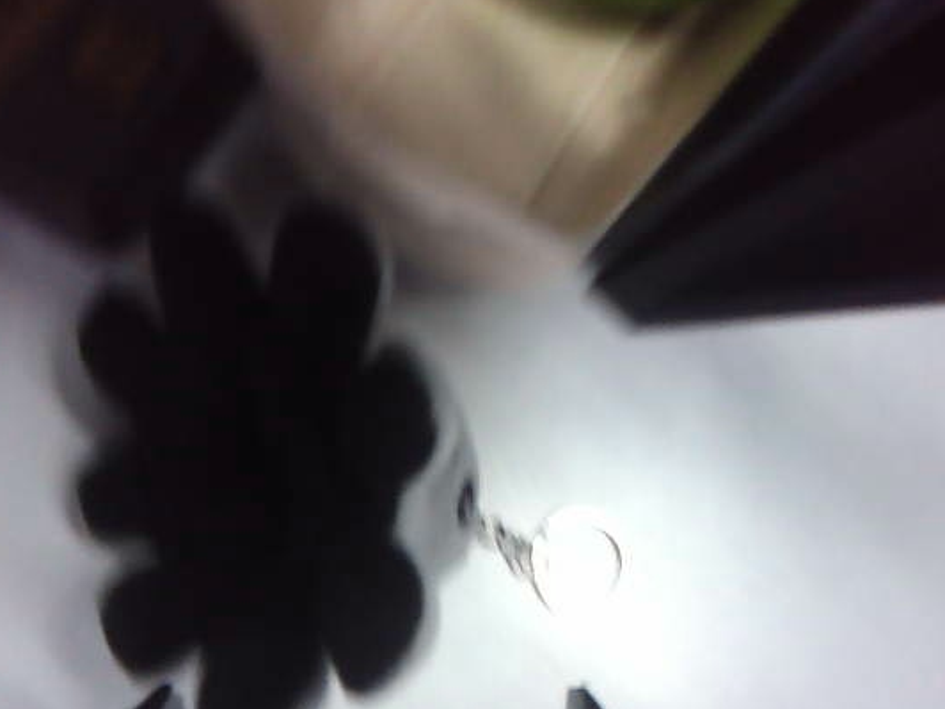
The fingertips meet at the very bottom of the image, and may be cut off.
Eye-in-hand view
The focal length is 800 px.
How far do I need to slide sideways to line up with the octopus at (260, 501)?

For the octopus at (260, 501): 0.023 meters to the left.

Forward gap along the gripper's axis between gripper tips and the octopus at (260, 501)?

0.043 meters along the approach axis.

